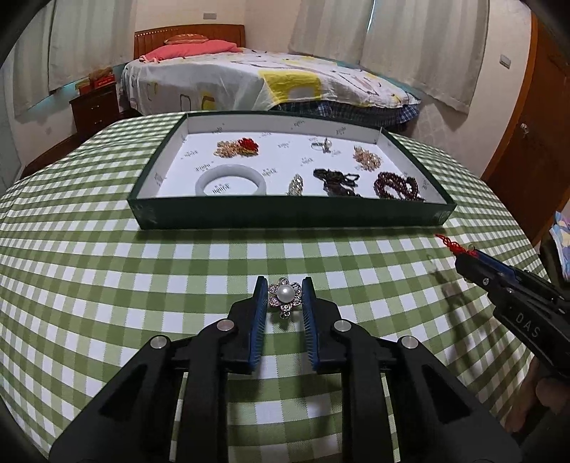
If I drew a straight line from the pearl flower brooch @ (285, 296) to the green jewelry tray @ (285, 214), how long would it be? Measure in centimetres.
Approx. 7.4 centimeters
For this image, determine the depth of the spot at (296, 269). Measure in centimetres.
Approx. 16.1 centimeters
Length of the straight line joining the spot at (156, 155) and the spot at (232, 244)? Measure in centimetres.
Approx. 13.1 centimeters
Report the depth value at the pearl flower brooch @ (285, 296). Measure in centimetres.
Approx. 11.9 centimeters
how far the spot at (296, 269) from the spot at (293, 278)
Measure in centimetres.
Approx. 0.9 centimeters
